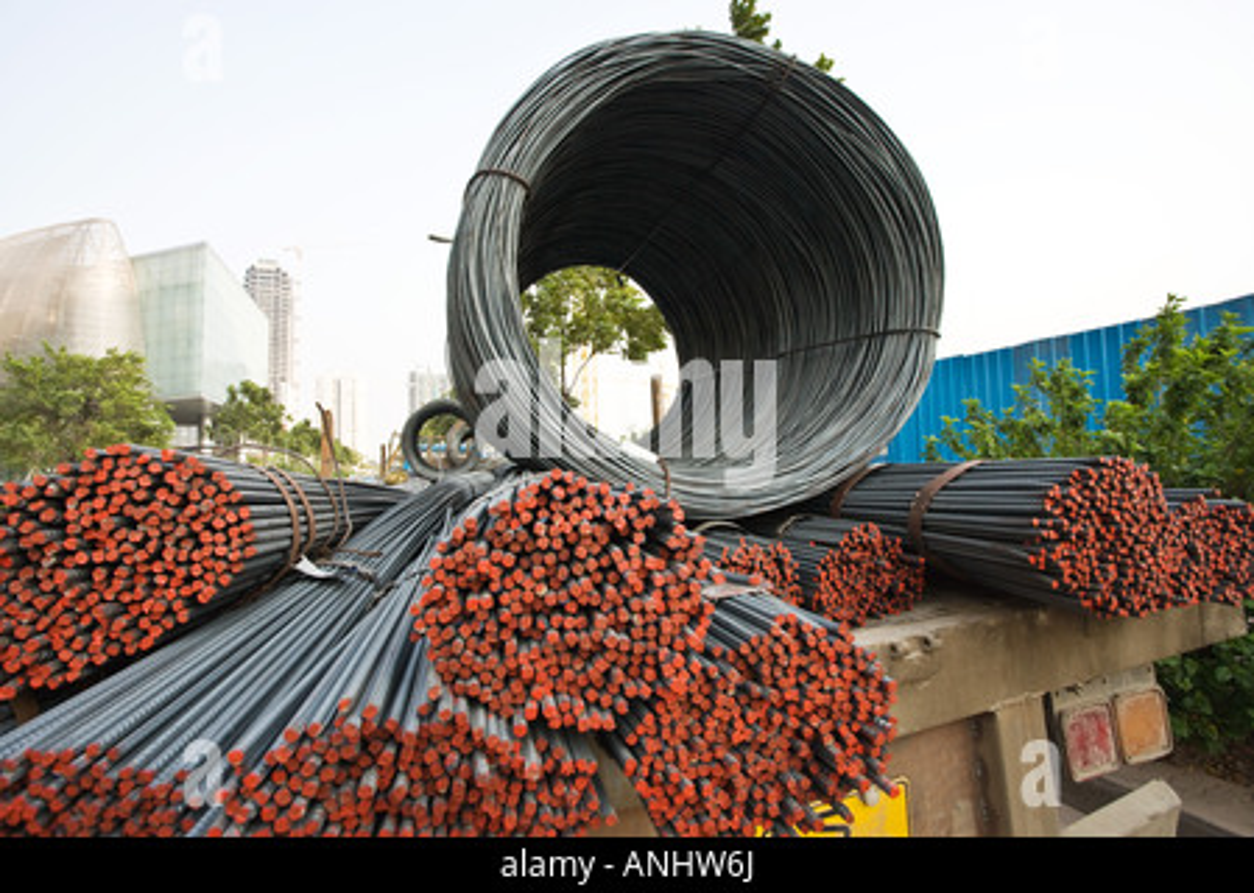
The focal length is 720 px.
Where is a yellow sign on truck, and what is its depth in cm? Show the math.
Location: (867, 816)
Edges: (797, 830), (909, 810)
Size in pixels = sqrt((909 - 797)^2 + (830 - 810)^2) = 114 px
Physical size ≈ 21.6 cm
Distance = focal length * physical size / size in pixels = 720 * 21.6 / 114 = 136.4 cm
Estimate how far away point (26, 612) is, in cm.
116.1
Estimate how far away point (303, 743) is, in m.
1.004
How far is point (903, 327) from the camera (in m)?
2.013
